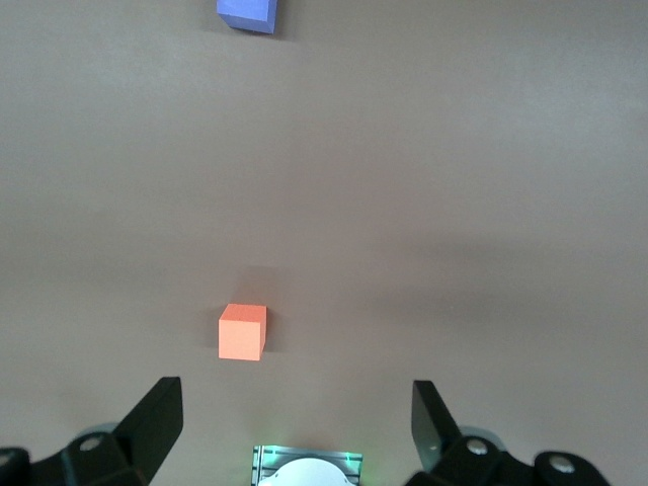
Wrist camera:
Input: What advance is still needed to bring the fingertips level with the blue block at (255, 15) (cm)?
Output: 32.4cm.
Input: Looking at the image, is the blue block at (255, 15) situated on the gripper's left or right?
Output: Left.
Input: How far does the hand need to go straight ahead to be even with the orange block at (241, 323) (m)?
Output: 0.391m.
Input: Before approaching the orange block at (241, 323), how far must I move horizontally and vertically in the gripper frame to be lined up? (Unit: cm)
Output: 10.8cm left; 9.9cm down.
